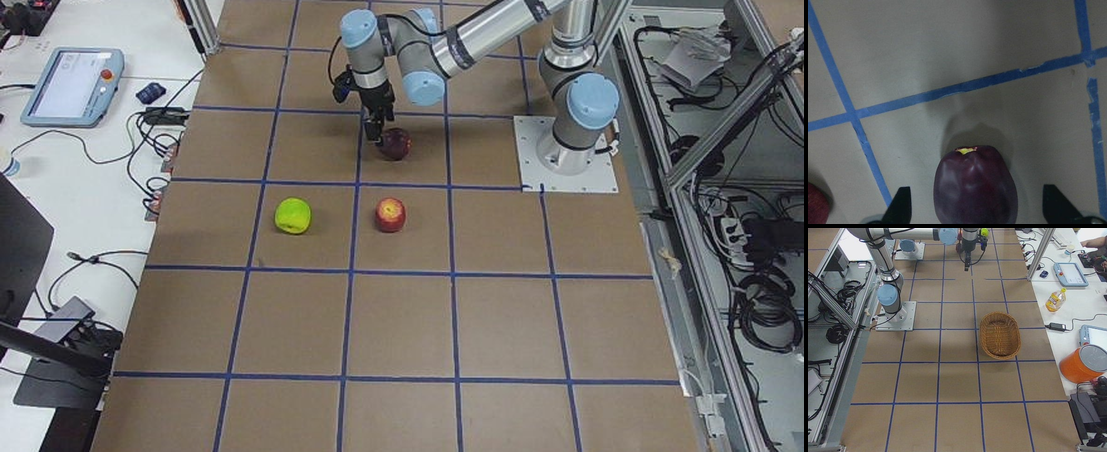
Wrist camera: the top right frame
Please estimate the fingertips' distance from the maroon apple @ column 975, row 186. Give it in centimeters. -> approx. 0.4 cm
